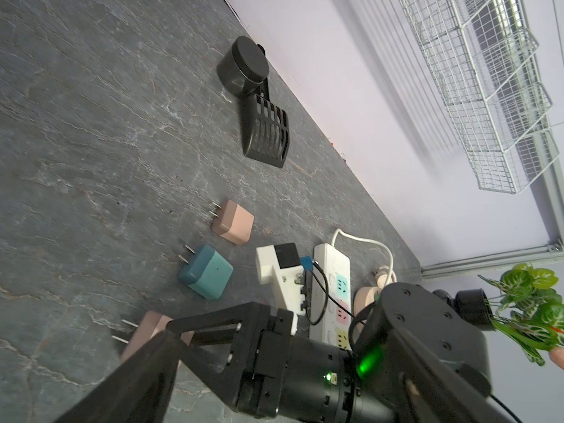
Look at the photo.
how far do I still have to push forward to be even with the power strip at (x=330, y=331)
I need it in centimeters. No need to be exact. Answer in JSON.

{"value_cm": 18}

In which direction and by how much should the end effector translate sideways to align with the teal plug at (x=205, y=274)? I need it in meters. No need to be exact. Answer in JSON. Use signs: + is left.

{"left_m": 0.08}

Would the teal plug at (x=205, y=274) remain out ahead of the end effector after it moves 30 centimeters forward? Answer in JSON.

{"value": false}

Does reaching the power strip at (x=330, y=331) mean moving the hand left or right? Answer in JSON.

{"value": "right"}

